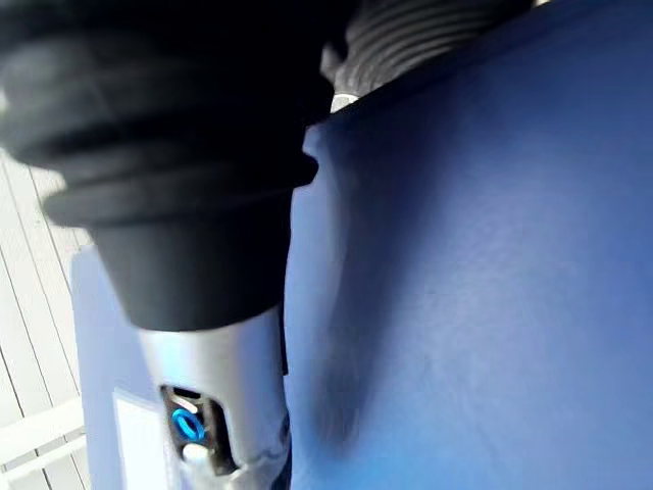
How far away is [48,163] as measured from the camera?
0.335 feet

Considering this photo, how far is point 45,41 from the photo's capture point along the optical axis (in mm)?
91

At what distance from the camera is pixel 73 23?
89mm

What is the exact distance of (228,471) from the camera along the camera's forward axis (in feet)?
0.418

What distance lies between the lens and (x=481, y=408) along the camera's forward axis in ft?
0.460

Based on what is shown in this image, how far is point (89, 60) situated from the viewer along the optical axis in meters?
0.094

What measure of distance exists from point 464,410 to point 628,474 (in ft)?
0.198

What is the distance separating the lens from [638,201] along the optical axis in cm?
10.6

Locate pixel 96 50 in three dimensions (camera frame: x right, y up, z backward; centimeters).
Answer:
(-6.9, 6.4, -9.3)

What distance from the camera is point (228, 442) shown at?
12.4 cm

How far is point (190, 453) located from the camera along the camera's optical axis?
0.417 feet

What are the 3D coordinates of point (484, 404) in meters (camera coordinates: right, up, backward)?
(0.076, -0.067, -0.139)

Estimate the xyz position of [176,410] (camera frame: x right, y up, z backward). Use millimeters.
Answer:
(-59, -63, -126)
